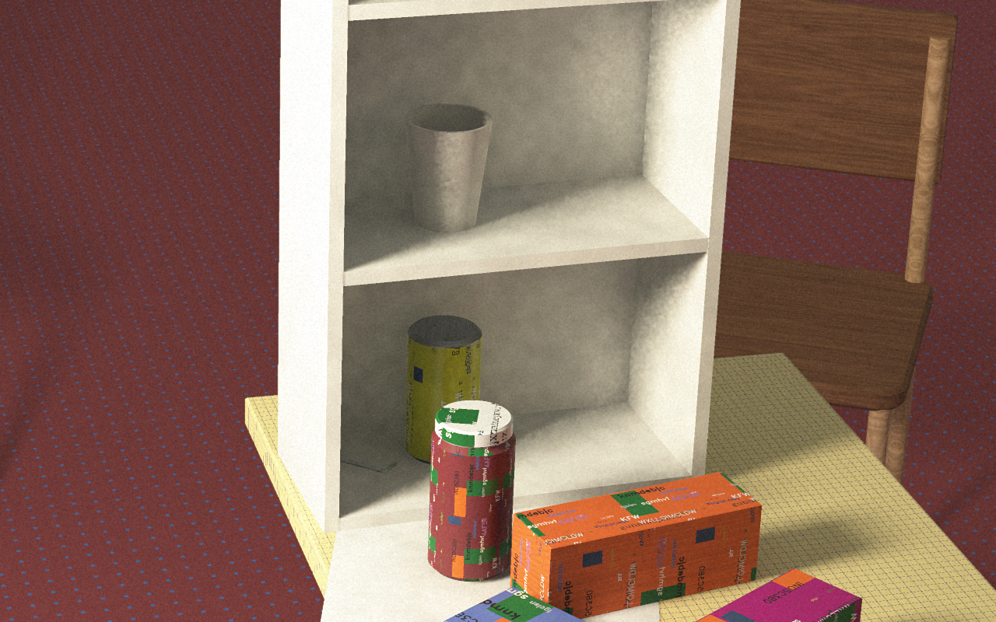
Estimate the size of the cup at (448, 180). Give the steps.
Physical size ~ 11.4 cm
Opposite edges: (448, 103), (448, 232)
Apparent size = 232 - 103 = 129 px
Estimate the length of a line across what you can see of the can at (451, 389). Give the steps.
Physical size ~ 6.5 cm
Opposite edges: (406, 388), (479, 390)
Apparent size = sqrt((479 - 406)**2 + (390 - 388)**2) = 73 px
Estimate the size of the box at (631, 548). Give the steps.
Physical size ~ 21.3 cm
Opposite edges: (511, 573), (759, 523)
Apparent size = sqrt((759 - 511)**2 + (573 - 523)**2) = 253 px
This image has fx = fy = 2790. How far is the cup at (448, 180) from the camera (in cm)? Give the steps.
Distance from the camera = focal length * physical size / apparent size = 2790 * 11.4 / 129 = 246.6 cm
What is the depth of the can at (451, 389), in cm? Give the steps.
Distance from the camera = focal length * physical size / apparent size = 2790 * 6.5 / 73 = 248.4 cm
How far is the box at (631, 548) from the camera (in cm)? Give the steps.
Distance from the camera = focal length * physical size / apparent size = 2790 * 21.3 / 253 = 234.9 cm
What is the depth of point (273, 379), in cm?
465.5
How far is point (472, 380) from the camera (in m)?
2.479
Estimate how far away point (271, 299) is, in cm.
496.1
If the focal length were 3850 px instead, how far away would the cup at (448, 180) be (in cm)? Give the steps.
Distance from the camera = focal length * physical size / apparent size = 3850 * 11.4 / 129 = 340.2 cm
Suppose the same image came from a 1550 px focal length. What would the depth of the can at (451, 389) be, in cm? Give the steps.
Distance from the camera = focal length * physical size / apparent size = 1550 * 6.5 / 73 = 138.0 cm
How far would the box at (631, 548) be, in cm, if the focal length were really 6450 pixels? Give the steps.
Distance from the camera = focal length * physical size / apparent size = 6450 * 21.3 / 253 = 543.0 cm
